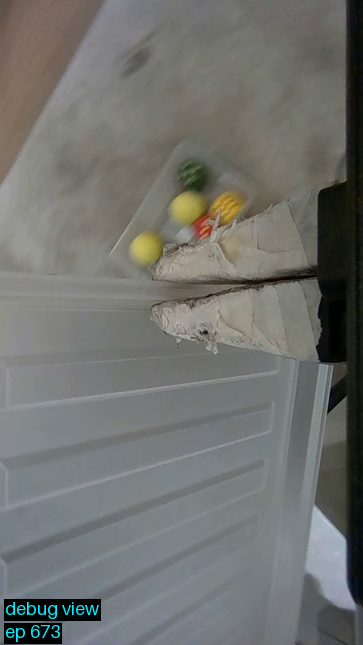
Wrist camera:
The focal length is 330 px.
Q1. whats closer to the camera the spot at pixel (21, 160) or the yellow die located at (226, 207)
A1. the yellow die located at (226, 207)

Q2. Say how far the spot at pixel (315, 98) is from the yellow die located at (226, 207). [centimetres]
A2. 25.7 cm

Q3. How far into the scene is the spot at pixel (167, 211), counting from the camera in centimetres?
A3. 69.8 cm

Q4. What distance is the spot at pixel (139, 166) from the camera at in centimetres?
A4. 72.0 cm

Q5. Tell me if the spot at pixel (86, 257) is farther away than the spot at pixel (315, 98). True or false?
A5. true

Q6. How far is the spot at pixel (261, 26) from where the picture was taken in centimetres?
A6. 61.6 cm

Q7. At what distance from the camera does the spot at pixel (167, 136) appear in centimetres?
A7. 69.4 cm

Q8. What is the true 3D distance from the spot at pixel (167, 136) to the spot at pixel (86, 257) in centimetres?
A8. 32.8 cm

